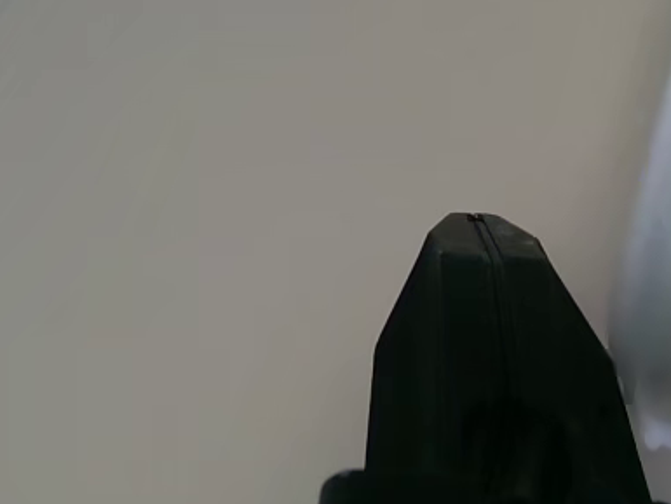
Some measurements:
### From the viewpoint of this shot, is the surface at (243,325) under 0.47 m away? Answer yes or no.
yes

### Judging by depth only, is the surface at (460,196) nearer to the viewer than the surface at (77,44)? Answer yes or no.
yes

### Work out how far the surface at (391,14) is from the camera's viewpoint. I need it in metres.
0.233 m

